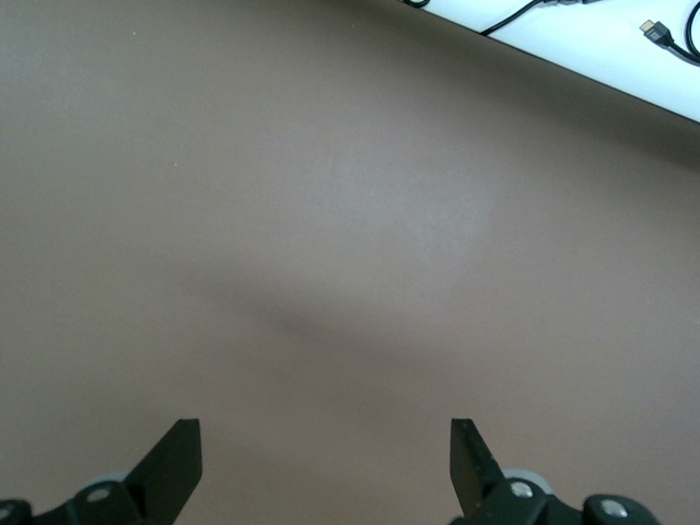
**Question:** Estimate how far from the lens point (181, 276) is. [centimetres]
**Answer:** Point (181, 276) appears at a camera distance of 53.7cm.

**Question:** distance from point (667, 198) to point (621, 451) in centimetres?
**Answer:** The vector from point (667, 198) to point (621, 451) has a length of 32.5cm.

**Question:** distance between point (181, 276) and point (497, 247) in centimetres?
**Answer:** The 3D distance between point (181, 276) and point (497, 247) comes to 39.9cm.

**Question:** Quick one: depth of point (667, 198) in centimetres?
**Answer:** Point (667, 198) is at a depth of 52.2cm.

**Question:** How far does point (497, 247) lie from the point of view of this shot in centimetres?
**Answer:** The distance between the lens and point (497, 247) is 52.8cm.

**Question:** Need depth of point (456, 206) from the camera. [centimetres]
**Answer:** Point (456, 206) has a depth from the camera of 52.6cm.

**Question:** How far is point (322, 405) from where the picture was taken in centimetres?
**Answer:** Relative to the camera, point (322, 405) sits at a depth of 54.1cm.

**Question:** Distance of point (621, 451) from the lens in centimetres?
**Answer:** The camera's distance to point (621, 451) comes out to 53.8cm.

